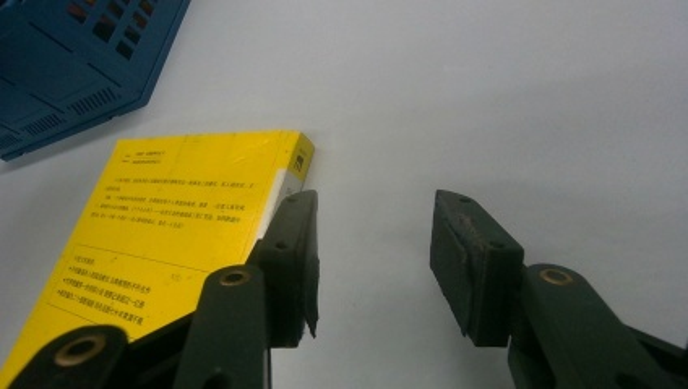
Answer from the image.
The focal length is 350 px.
Operator: Find the yellow book. Give the pixel, then the depth in centimeters.
Robot: 171,219, 17 centimeters
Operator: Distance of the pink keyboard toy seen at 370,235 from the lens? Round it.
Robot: I can't tell, because I don't see any pink keyboard toy.
Operator: Could you estimate how much farther the surface at 36,237 is from the camera than the surface at 471,357? Round it.
Robot: I'd say 17 centimeters.
